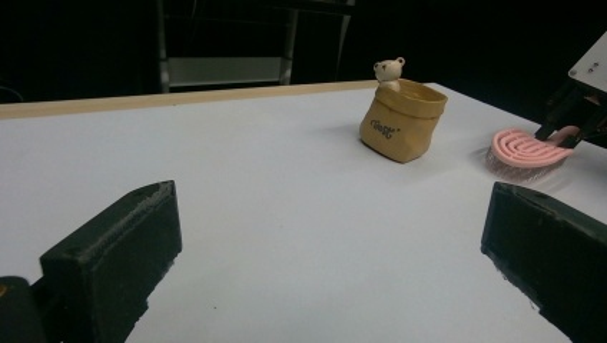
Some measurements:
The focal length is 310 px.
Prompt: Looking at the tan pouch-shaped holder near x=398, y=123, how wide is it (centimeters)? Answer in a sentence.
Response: Edge to edge, the tan pouch-shaped holder near x=398, y=123 spans 7.3cm.

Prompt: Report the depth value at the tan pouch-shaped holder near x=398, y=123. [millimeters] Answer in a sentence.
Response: The distance between the lens and the tan pouch-shaped holder near x=398, y=123 is 338mm.

